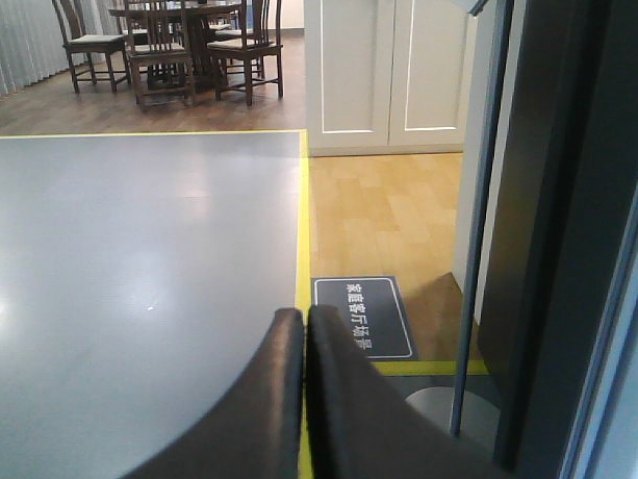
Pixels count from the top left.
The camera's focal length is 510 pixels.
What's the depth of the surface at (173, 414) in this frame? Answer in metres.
1.311 metres
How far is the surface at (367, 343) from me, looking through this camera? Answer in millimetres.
1539 millimetres
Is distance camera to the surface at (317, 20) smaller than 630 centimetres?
Yes
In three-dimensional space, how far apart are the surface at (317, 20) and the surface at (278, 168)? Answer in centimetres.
84.7 centimetres
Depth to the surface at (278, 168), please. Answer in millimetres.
2858 millimetres
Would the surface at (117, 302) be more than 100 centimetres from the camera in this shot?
Yes
